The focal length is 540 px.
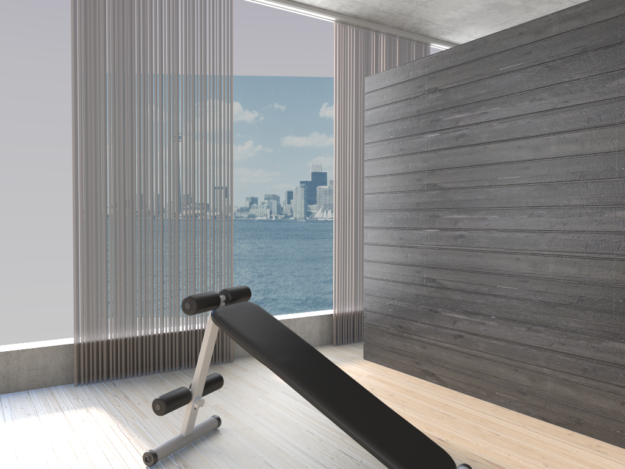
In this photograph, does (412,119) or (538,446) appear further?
(412,119)

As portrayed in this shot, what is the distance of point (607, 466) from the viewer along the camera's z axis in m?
2.35

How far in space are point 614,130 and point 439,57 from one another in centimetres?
127

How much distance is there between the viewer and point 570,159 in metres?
2.73

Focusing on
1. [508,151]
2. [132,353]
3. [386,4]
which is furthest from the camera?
[386,4]

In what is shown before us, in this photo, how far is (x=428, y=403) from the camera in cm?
314

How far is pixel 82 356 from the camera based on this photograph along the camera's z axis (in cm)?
346

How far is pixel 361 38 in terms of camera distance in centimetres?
464

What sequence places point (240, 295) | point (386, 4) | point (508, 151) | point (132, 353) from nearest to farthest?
point (240, 295), point (508, 151), point (132, 353), point (386, 4)

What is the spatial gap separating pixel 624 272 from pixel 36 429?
2.98m

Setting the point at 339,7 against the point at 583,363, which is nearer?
the point at 583,363

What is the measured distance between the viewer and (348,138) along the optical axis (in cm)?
462

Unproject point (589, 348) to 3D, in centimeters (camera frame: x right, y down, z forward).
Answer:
(137, 56, 266)

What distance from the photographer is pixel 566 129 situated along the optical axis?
2.75 meters

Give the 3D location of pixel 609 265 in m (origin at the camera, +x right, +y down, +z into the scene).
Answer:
(1.41, 0.15, 2.58)

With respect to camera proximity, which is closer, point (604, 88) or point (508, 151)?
point (604, 88)

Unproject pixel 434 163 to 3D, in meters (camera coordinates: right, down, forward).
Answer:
(0.79, -0.46, 3.51)

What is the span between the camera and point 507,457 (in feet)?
7.99

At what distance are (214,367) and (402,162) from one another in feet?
6.50

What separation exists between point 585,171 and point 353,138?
7.54 feet

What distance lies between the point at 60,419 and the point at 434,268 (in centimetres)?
236

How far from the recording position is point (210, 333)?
2437 millimetres

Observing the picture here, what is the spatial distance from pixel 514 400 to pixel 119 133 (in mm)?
2944
